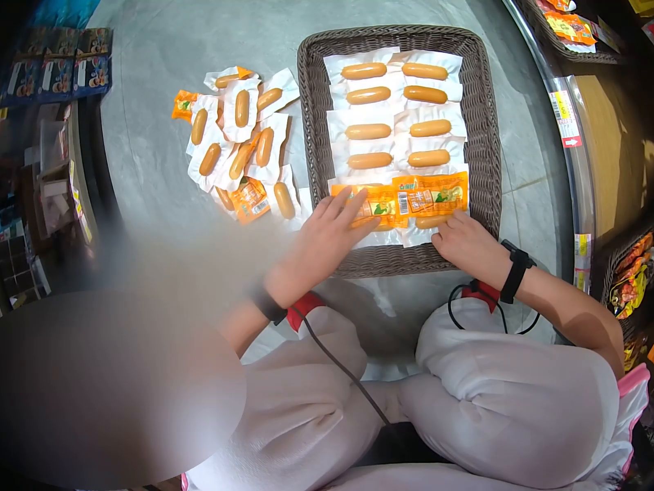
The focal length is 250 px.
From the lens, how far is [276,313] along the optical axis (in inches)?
11.62

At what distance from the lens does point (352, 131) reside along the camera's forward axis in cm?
37.0

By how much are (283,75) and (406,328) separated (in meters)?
0.564

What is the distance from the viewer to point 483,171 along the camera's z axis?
1.078 feet

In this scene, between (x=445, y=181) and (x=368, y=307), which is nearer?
(x=445, y=181)

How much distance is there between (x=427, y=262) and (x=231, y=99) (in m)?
0.442

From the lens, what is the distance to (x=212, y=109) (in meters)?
0.386

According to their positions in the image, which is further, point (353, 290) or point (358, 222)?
point (353, 290)

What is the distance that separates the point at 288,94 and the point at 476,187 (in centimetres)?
35.8

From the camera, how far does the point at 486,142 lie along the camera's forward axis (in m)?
0.306

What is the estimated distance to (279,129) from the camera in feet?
1.310

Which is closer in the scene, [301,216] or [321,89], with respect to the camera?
[321,89]

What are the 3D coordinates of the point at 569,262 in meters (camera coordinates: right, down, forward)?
(0.569, 0.051, 0.389)

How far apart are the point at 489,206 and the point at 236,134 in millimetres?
443

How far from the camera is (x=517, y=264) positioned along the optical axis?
0.255 metres

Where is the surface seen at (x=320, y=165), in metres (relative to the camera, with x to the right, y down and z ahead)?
(-0.010, -0.118, 0.364)

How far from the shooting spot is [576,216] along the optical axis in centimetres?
27.7

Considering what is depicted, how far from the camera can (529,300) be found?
0.243 m

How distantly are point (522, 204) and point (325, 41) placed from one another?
0.458 m

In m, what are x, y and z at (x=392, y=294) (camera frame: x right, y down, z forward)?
(0.128, 0.099, 0.484)

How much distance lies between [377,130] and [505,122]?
0.245m
